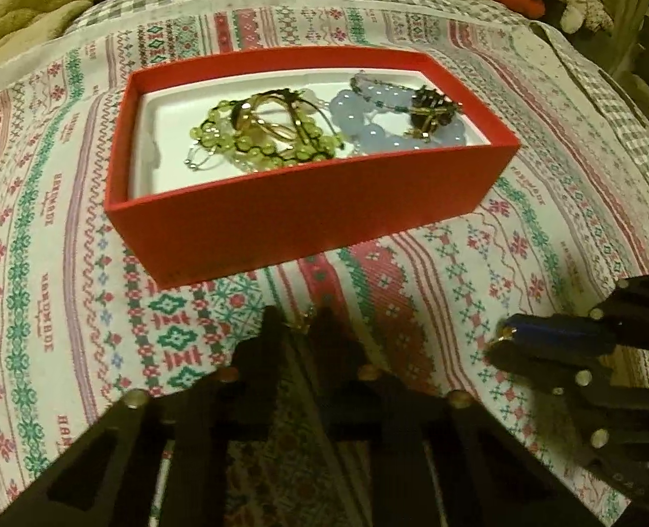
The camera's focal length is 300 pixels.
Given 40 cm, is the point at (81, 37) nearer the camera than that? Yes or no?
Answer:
yes
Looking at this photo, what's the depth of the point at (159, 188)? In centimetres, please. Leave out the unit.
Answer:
10.1
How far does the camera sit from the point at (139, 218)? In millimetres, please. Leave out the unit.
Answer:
77
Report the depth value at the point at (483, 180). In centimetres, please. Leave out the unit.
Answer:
13.7
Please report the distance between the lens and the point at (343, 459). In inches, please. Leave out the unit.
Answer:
3.9
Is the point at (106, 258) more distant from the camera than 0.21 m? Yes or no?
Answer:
no
